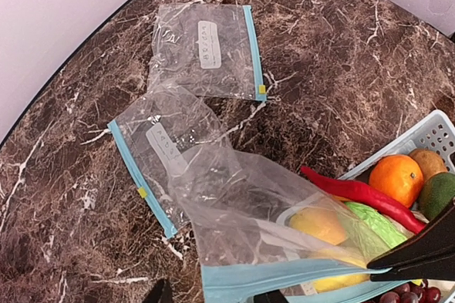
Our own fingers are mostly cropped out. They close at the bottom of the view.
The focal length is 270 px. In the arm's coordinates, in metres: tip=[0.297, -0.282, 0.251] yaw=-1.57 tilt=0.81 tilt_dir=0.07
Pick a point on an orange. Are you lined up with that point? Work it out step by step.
Orange: pixel (396, 176)
Going straight down, the gripper lands at: (214, 289)
Error right in the picture ≈ 0.208 m
Error up in the picture ≈ 0.079 m
Picture right, in the arm's axes = (cos(yaw), sin(yaw)) = (cos(-1.57), sin(-1.57)) = (0.001, -1.000)
Picture up, in the arm's axes = (-sin(yaw), cos(yaw)) = (1.000, 0.001)
Move = error right × picture right + error up × picture up = 0.208 × (0.001, -1.000) + 0.079 × (1.000, 0.001) = (0.079, -0.208) m
Target = tip + move = (0.297, -0.282) + (0.079, -0.208) = (0.376, -0.490) m
Distance to move = √(0.079² + (-0.208)²) = 0.222 m
Lined up (within 0.02 m)? 0.222 ≥ 0.02, so no
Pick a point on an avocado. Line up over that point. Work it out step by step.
Avocado: pixel (434, 201)
Going straight down, the gripper lands at: (214, 289)
Error right in the picture ≈ 0.232 m
Error up in the picture ≈ 0.038 m
Picture right, in the arm's axes = (cos(yaw), sin(yaw)) = (cos(-1.57), sin(-1.57)) = (0.001, -1.000)
Picture up, in the arm's axes = (-sin(yaw), cos(yaw)) = (1.000, 0.001)
Move = error right × picture right + error up × picture up = 0.232 × (0.001, -1.000) + 0.038 × (1.000, 0.001) = (0.038, -0.232) m
Target = tip + move = (0.297, -0.282) + (0.038, -0.232) = (0.335, -0.514) m
Distance to move = √(0.038² + (-0.232)²) = 0.235 m
Lined up before moving (within 0.02 m)? 0.235 ≥ 0.02, so no
